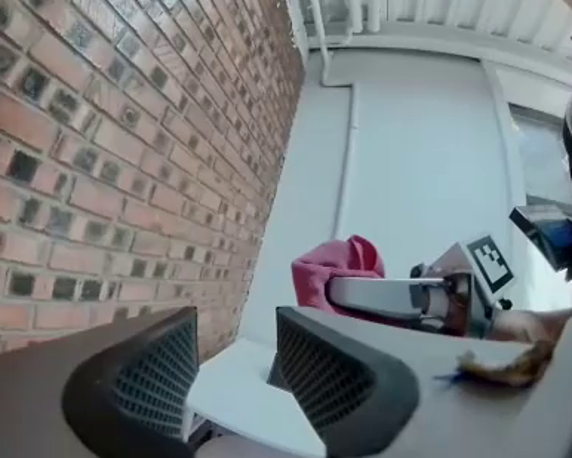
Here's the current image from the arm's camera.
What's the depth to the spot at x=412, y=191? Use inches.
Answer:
43.4 in from the camera.
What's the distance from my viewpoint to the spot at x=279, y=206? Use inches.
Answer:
Somewhere near 49.9 in.
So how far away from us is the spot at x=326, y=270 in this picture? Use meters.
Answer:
That's 0.188 m.
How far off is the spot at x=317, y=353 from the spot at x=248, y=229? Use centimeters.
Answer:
97.8 cm or so.
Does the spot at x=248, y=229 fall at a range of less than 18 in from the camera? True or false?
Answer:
False.
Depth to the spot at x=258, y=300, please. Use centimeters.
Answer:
The spot at x=258, y=300 sits about 117.8 cm away.
